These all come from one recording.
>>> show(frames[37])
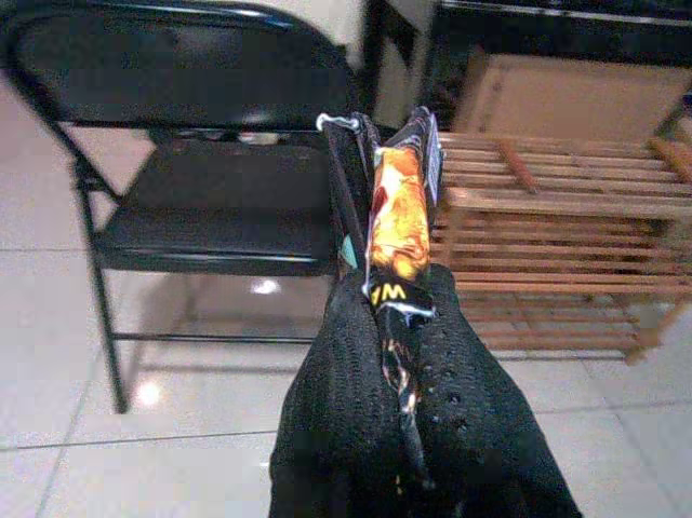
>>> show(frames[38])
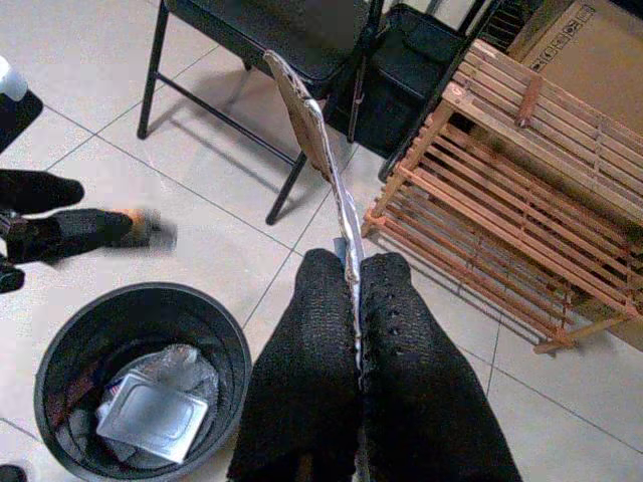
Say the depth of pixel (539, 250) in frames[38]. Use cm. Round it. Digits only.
80

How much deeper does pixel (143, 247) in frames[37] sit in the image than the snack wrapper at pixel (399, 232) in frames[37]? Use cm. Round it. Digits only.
58

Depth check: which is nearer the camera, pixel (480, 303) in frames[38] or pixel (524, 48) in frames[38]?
pixel (524, 48) in frames[38]

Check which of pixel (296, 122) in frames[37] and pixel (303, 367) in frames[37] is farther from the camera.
pixel (296, 122) in frames[37]

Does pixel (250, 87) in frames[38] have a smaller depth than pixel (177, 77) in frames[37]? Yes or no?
No.

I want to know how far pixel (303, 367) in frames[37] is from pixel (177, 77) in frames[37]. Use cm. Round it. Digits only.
53

